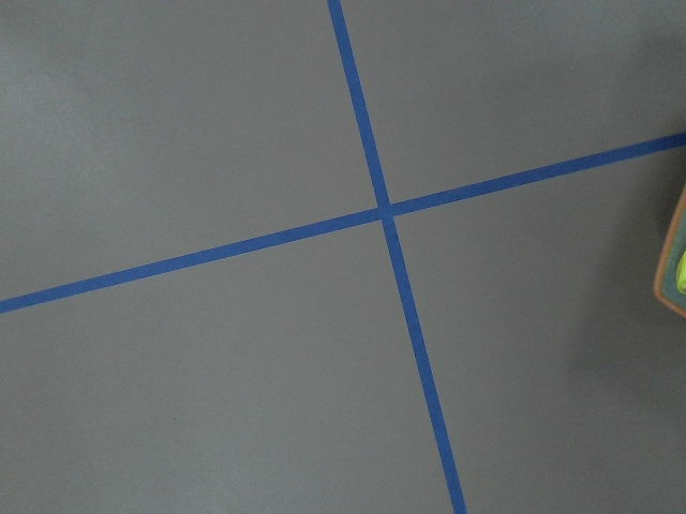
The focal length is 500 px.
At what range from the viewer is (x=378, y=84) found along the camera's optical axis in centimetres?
39.8

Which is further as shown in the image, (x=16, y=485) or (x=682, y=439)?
(x=16, y=485)

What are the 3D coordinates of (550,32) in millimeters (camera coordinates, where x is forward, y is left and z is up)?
(390, -163, 178)

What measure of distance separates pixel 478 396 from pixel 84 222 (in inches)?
13.81

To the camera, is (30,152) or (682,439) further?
(30,152)

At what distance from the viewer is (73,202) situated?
1.348 ft

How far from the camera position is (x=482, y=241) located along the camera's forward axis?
15.52 inches

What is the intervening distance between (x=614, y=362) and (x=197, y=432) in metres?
0.338

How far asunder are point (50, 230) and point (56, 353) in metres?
0.102

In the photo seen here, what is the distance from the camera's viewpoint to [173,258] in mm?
406

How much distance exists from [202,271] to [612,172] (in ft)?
1.100

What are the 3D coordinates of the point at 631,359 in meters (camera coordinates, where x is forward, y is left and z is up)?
(0.389, -0.226, -0.079)

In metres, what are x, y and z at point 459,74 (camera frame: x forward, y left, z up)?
(0.394, -0.092, 0.147)

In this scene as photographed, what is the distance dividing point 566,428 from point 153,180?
0.386 meters

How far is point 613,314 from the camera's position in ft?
1.278

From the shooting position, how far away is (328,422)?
0.401 m

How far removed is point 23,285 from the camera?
0.413 m

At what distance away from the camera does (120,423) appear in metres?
0.410

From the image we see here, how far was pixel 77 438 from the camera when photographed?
0.412m

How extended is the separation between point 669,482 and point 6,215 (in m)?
0.578
